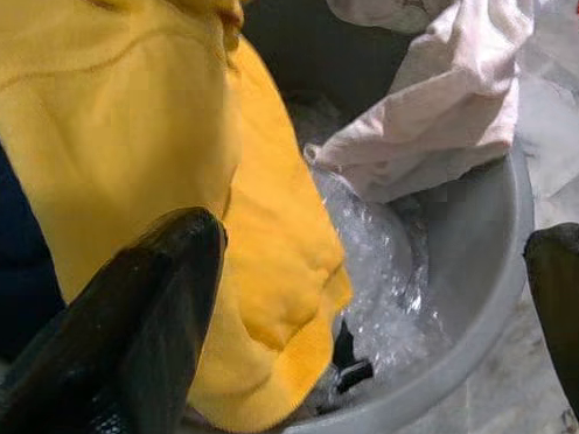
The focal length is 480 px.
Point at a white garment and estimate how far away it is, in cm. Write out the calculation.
Position in the image: (445, 121)
Edge pixels: (361, 196), (533, 15)
Apparent span = √((533 − 361)² + (196 − 15)²) = 250 px
Actual span ≈ 15.9 cm
Distance = focal length × actual span / apparent span = 480 × 15.9 / 250 = 30.5 cm
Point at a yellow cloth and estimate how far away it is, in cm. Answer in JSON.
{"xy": [118, 70], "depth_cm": 15.6}
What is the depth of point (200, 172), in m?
0.163
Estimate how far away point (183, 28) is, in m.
0.175
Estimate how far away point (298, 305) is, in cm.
19.0
